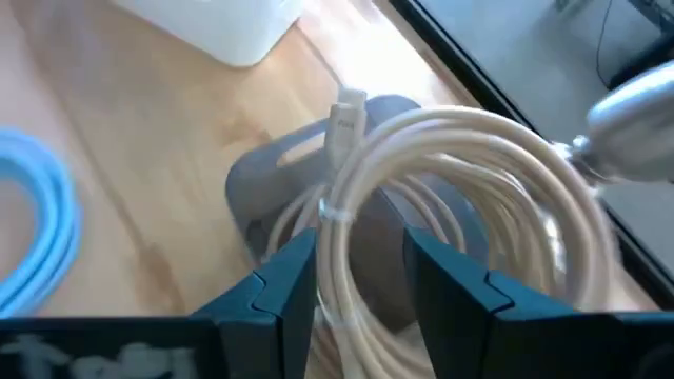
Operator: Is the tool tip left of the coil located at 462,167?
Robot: Yes.
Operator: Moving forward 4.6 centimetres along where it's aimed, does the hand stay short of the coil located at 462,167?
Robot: Yes.
